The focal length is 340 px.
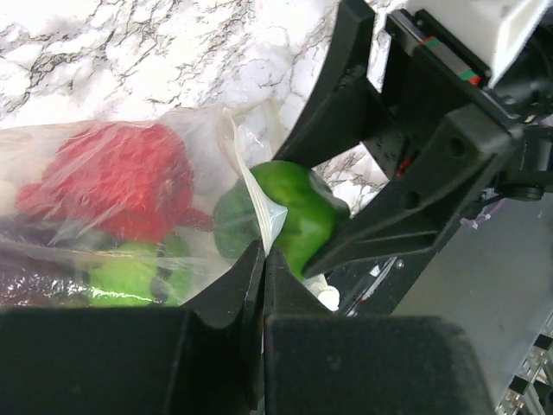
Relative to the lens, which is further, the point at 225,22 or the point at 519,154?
the point at 519,154

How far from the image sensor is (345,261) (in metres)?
0.202

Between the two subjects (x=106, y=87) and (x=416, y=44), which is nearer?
(x=416, y=44)

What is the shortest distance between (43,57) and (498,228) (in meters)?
0.672

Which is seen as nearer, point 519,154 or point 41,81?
point 41,81

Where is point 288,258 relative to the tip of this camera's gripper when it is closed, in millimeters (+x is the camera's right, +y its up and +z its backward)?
(12, -7, -39)

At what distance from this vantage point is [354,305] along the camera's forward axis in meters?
0.442

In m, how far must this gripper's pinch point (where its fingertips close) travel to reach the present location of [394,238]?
0.092

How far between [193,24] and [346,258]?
0.847ft

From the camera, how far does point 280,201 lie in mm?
184

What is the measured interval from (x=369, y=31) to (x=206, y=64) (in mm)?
200

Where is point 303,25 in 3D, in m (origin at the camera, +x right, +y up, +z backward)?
(0.027, 0.203, -0.366)

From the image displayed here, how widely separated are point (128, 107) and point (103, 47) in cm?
5.0

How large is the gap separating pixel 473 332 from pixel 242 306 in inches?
25.12

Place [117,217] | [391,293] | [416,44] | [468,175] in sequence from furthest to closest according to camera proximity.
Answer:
[391,293]
[117,217]
[416,44]
[468,175]

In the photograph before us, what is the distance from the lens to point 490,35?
12.6cm

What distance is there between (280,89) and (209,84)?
78 mm

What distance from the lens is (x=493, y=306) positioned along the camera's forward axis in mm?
605

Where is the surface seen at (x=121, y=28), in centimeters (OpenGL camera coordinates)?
(-13.3, 15.5, -28.3)

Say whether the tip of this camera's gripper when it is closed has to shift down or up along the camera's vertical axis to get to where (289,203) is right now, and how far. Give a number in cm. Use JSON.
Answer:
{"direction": "up", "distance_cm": 2.3}

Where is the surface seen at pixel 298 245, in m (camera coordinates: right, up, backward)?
(0.011, -0.019, -0.185)

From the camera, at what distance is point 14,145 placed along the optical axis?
25.4 centimetres

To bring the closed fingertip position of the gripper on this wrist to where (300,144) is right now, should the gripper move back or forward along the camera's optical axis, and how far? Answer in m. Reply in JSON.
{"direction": "forward", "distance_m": 0.060}

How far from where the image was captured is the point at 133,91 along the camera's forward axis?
0.958 feet

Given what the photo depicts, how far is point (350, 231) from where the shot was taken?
6.95 inches

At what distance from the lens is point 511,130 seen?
11.9cm

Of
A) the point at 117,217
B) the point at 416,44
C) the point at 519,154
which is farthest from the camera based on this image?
the point at 519,154
